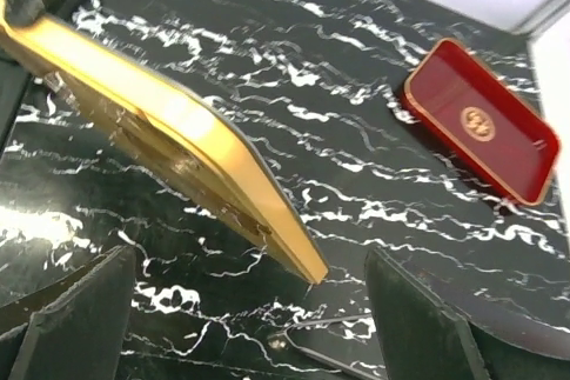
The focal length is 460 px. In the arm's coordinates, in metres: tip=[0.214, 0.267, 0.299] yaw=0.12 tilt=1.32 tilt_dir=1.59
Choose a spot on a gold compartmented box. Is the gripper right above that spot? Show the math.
Gold compartmented box: at (153, 117)
Going straight down, the gripper lands at: (133, 353)
Error right in the image ≈ -0.037 m (as if seen from straight overhead; perspective puts the point's pixel right of the landing spot)
Error up in the image ≈ 0.031 m
Image right, in the arm's axes = (cos(yaw), sin(yaw)) = (cos(0.12), sin(0.12)) = (0.993, 0.120)
Image up, in the arm's axes = (-sin(yaw), cos(yaw)) = (-0.120, 0.993)
Move = error right * image right + error up * image up = -0.037 * (0.993, 0.120) + 0.031 * (-0.120, 0.993) = (-0.040, 0.026) m
New position = tip + move = (0.214, 0.267) + (-0.040, 0.026) = (0.174, 0.293) m
Distance to move = sqrt((-0.040)^2 + 0.026^2) = 0.048 m
Lined up (within 0.02 m)? 0.048 >= 0.02, so no
